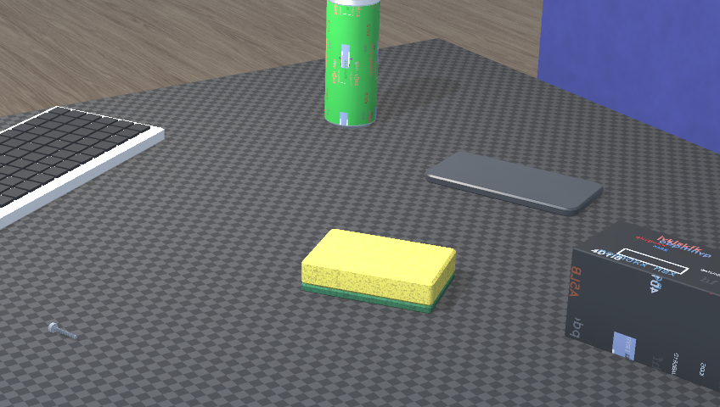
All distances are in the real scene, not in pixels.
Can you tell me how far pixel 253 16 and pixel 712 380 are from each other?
3.737 m

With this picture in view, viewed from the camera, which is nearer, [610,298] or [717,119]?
[610,298]

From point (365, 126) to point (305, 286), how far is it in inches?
14.96

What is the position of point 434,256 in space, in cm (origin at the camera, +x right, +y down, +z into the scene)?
(5.8, 4.2, 114.2)

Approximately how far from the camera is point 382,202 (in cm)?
130.6

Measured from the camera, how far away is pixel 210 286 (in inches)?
44.95

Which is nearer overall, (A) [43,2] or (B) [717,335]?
(B) [717,335]

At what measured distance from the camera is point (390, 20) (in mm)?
4631

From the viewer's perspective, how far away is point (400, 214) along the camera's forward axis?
4.207 ft

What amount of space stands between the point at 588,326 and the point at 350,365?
0.179m

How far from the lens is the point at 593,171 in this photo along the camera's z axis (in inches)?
54.66

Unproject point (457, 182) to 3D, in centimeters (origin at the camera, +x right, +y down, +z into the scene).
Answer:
(8.9, -1.9, 133.5)

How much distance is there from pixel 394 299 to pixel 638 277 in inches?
7.60

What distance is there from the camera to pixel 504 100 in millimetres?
1573

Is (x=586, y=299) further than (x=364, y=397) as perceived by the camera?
Yes

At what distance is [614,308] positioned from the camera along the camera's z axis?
3.431ft

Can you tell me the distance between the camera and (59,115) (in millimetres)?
1447

